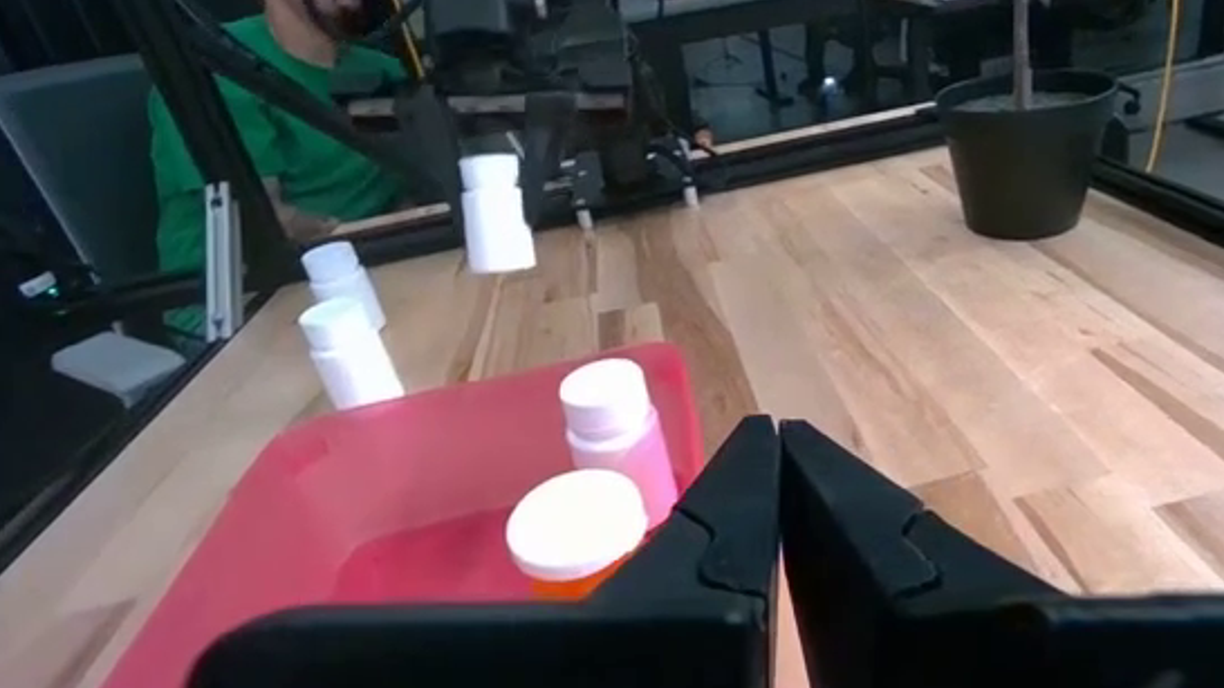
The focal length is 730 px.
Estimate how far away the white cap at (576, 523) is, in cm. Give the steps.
Actual size ≈ 4.5 cm
Edge pixels: (512, 556), (638, 493)
Size in the image = sqrt((638 - 512)^2 + (556 - 493)^2) = 141 px
Depth = focal length * actual size / size in the image = 730 * 4.5 / 141 = 23.3 cm
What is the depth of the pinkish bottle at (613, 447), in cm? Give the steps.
Actual size ≈ 4.1 cm
Edge pixels: (572, 457), (663, 435)
Size in the image = sqrt((663 - 572)^2 + (457 - 435)^2) = 94 px
Depth = focal length * actual size / size in the image = 730 * 4.1 / 94 = 31.8 cm
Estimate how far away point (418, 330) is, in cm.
57.6
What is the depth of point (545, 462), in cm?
35.0
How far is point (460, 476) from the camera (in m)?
0.35
